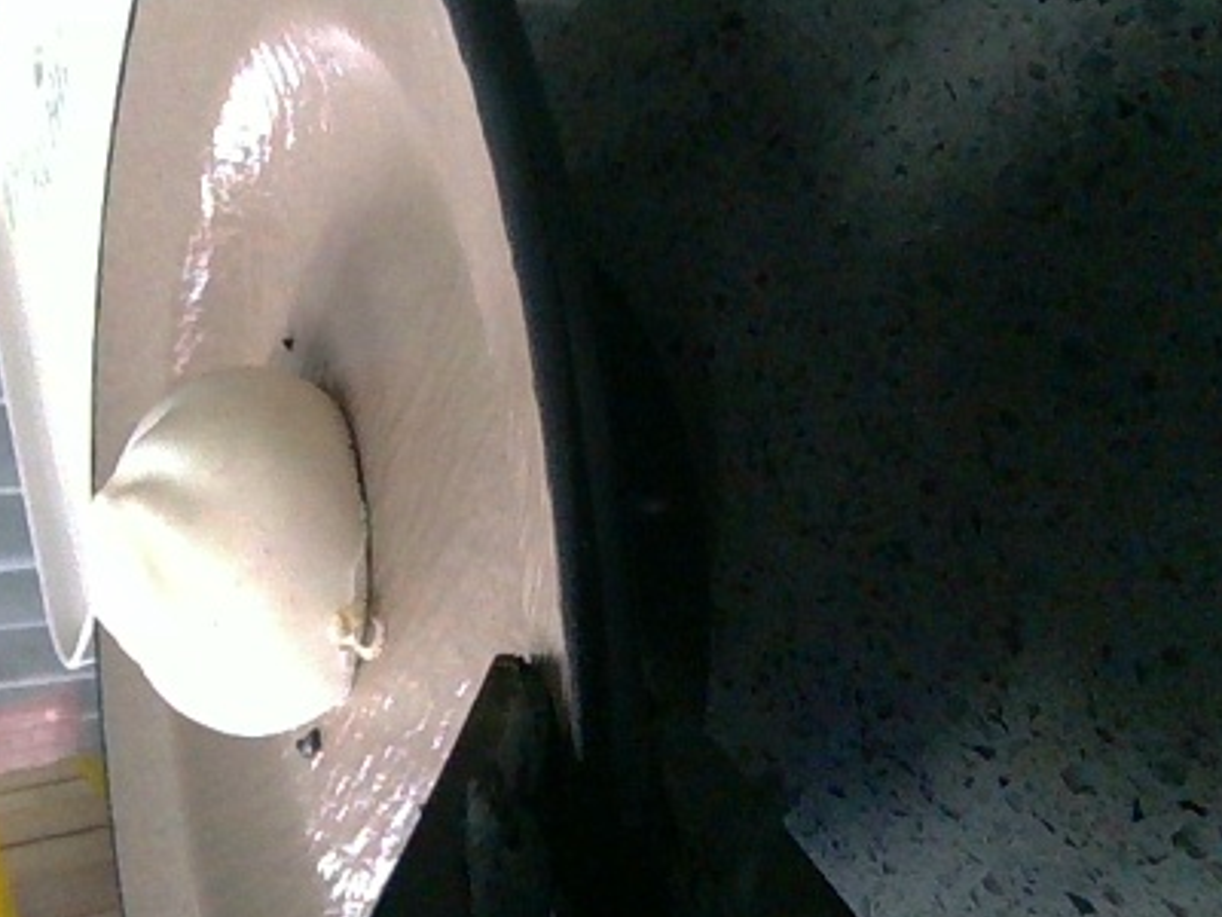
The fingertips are 2 inches off the countertop.
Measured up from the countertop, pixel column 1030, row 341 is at 0 inches.
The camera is 4 inches above the countertop.
